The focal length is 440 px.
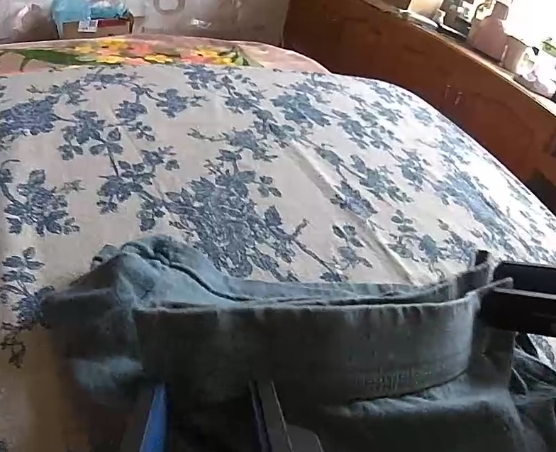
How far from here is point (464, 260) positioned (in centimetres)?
26.4

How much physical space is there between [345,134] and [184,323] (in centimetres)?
27.3

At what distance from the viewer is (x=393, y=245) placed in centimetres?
25.1

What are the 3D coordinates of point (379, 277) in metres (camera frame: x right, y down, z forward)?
(0.053, 0.026, 0.224)

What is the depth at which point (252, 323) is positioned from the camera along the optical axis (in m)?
0.12

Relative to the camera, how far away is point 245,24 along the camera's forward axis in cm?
196.2

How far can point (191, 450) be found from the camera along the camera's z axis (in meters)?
0.11

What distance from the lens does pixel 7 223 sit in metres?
0.18

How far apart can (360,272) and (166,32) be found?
1.90m

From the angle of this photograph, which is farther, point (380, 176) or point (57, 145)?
point (380, 176)

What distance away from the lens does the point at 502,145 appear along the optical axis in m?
1.28

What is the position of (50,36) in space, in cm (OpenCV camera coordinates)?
(-92.3, -85.3, 158.5)

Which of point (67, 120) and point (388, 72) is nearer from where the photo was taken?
point (67, 120)

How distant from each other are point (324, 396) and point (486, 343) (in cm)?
8.8

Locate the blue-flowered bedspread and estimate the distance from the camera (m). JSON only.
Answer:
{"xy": [219, 167], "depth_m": 0.265}

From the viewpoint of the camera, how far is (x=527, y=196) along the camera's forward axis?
396 mm

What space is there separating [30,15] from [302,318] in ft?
6.33

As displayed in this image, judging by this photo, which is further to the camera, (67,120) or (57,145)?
(67,120)
